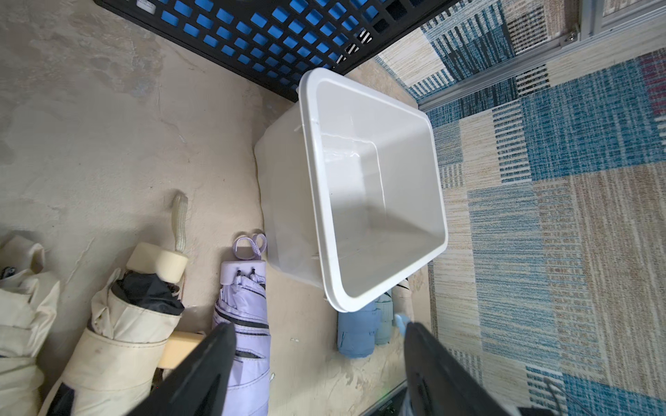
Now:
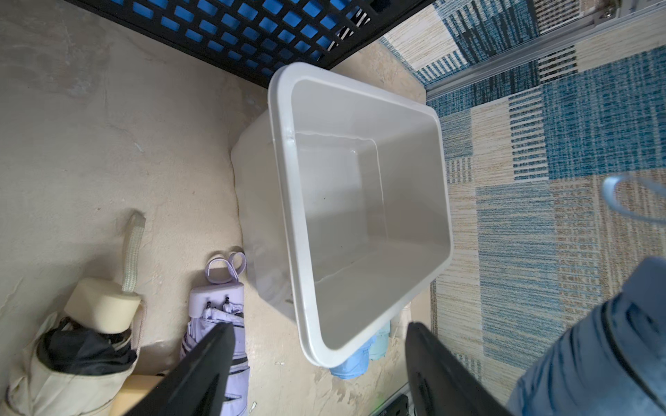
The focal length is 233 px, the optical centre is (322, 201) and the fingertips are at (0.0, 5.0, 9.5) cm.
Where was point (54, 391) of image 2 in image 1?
[130, 319]
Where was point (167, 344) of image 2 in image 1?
[201, 309]
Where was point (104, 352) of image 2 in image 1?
[166, 294]
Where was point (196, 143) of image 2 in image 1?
[226, 138]
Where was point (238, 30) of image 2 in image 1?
[265, 46]
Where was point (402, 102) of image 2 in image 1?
[401, 106]
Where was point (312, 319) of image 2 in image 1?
[334, 267]
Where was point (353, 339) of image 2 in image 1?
[367, 292]
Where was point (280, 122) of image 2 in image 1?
[308, 111]
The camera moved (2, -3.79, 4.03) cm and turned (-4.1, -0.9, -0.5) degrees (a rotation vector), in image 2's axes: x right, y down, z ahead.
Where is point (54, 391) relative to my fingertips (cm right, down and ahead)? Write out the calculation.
In image 1: (130, 319)
Lens distortion: small
Corrected for the turn = (130, 319) rotated by (4.1, 0.9, 0.5) degrees = (141, 296)
Disparity in y = 296 - 391 = -95 px
Pixels from centre = 296 - 201 = 95 px
Depth = (focal length * move down - pixels from centre * move ahead) / disparity = (233 * (-3.79) - 95 * 4.03) / (-95) = (-883.07 - 382.85) / (-95) = -1265.92 / (-95) = 13.3 cm
Right of the camera ≈ -15.4 cm
Down from the camera ≈ 10.2 cm
From the fingertips = (right, down, depth) - fingertips = (-15.4, 10.2, 13.3) - (0.0, 5.0, 9.5) = (-15.4, 5.2, 3.8) cm
If I closed now, would that point be between the fingertips? no
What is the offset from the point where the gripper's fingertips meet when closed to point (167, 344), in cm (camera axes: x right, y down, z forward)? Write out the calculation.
In image 1: (201, 309)
Lens distortion: small
Corrected for the turn = (201, 309) rotated by (4.1, 0.9, 0.5) degrees = (208, 288)
Disparity in y = 288 - 344 = -56 px
Pixels from centre = 288 - 201 = 87 px
Depth = (focal length * move down - pixels from centre * move ahead) / disparity = (233 * (-3.79) - 87 * 4.03) / (-56) = (-883.07 - 350.61) / (-56) = -1233.68 / (-56) = 22.0 cm
Right of the camera ≈ -14.6 cm
Down from the camera ≈ 12.7 cm
From the fingertips = (right, down, depth) - fingertips = (-14.6, 12.7, 22.0) - (0.0, 5.0, 9.5) = (-14.6, 7.7, 12.5) cm
If I closed now, would that point be between the fingertips? no
